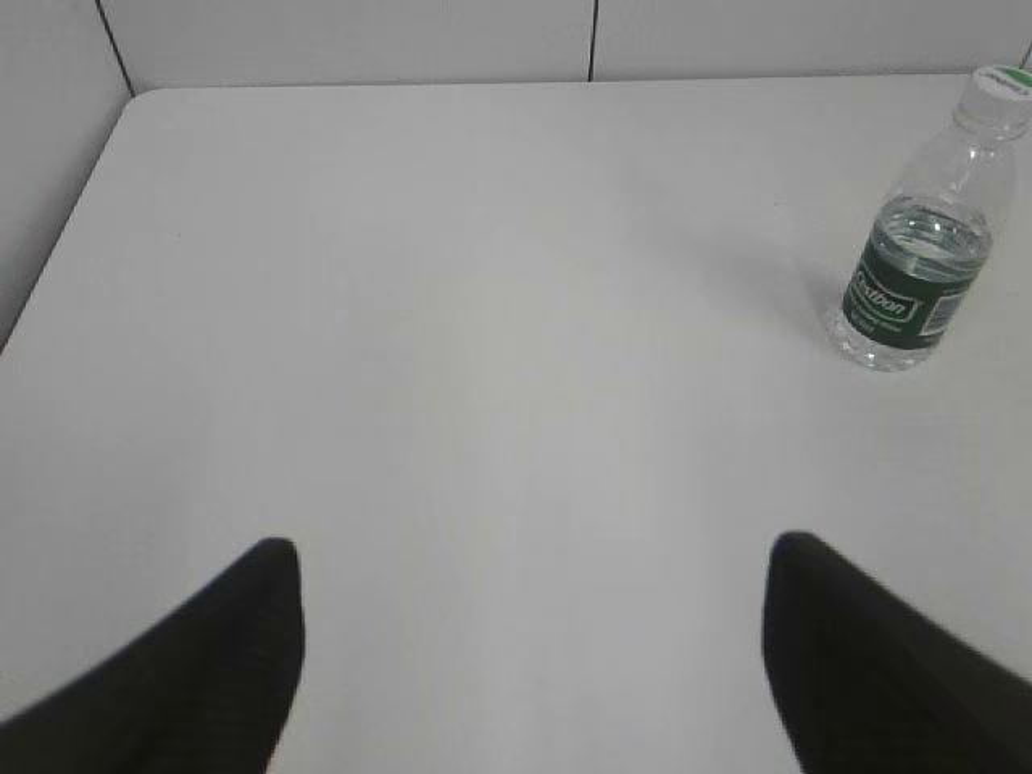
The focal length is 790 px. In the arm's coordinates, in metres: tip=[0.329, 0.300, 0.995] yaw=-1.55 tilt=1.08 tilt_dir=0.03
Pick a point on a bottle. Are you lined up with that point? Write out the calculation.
Bottle: pixel (918, 241)
Going straight down, the gripper lands: below the image
Offset right in the image ≈ 0.206 m
Offset up in the image ≈ 0.276 m
Image right, in the arm's axes = (cos(yaw), sin(yaw)) = (cos(-1.55), sin(-1.55)) = (0.021, -1.000)
Image up, in the arm's axes = (-sin(yaw), cos(yaw)) = (1.000, 0.021)
Move = offset right × image right + offset up × image up = 0.206 × (0.021, -1.000) + 0.276 × (1.000, 0.021) = (0.280, -0.200) m
New position = tip + move = (0.329, 0.300) + (0.280, -0.200) = (0.609, 0.100) m
Length of the move = √(0.280² + (-0.200)²) = 0.344 m
Lined up (within 0.02 m)? 0.344 ≥ 0.02, so no
